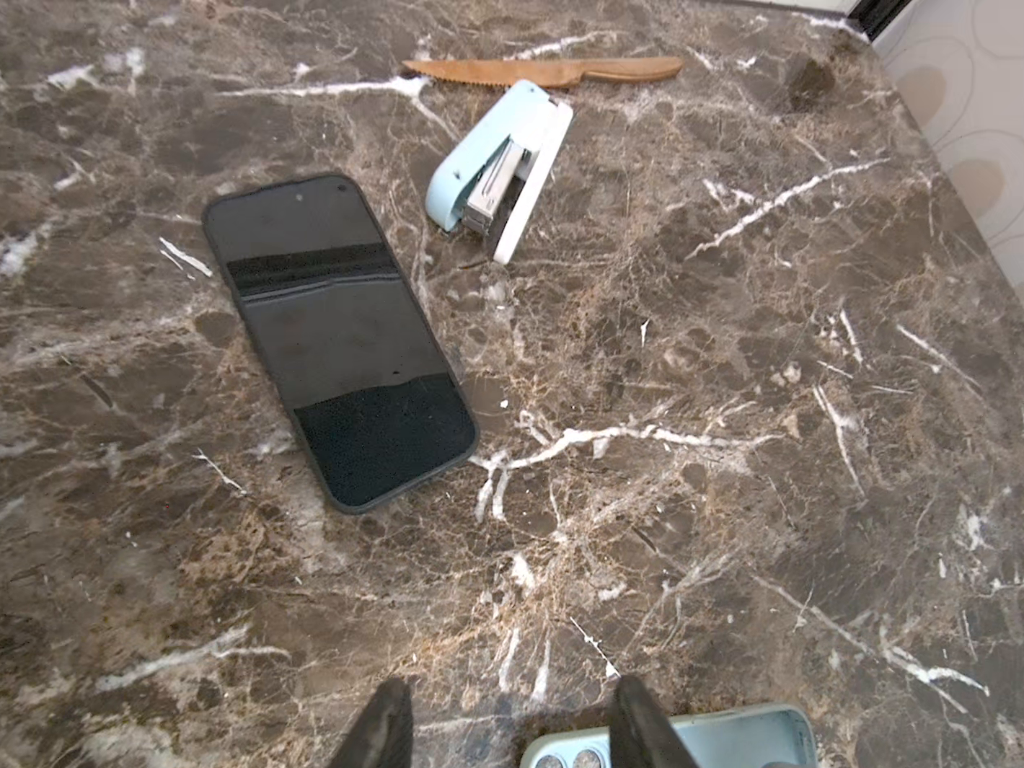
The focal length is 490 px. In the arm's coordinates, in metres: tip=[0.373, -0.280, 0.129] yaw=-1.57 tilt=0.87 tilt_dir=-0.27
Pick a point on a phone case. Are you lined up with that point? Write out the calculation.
Phone case: pixel (733, 740)
Where the gripper would land if lowered straight down: (416, 670)
Gap right in the image ≈ 0.152 m
Gap up in the image ≈ -0.032 m
Image right, in the arm's axes = (cos(yaw), sin(yaw)) = (cos(-1.57), sin(-1.57)) = (0.001, -1.000)
Image up, in the arm's axes = (-sin(yaw), cos(yaw)) = (1.000, 0.001)
Move = gap right × image right + gap up × image up = 0.152 × (0.001, -1.000) + (-0.032) × (1.000, 0.001) = (-0.032, -0.152) m
Goal = tip + move = (0.373, -0.280) + (-0.032, -0.152) = (0.341, -0.432) m
Distance to move = √((-0.032)² + (-0.152)²) = 0.155 m
Lined up (within 0.02 m)? 0.155 ≥ 0.02, so no
